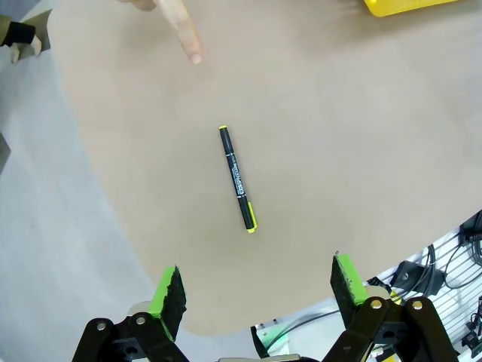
Is the distance from the camera to the surface at (420,327) smaller than the distance from the camera to the pen at (238,178)?
[A] Yes
[B] No
A
Estimate depth: the surface at (76,19).
[A] 305 mm
[B] 153 mm
A
Estimate the camera's range to the surface at (436,196).
[A] 221 mm
[B] 317 mm
B
What is the distance between the camera and the surface at (23,58)?
[A] 706 mm
[B] 1168 mm
B
How far would I have to move to get from the surface at (76,19) to the surface at (23,58) in a straight line?
[A] 783 mm
[B] 216 mm
[C] 411 mm
[D] 1493 mm
D
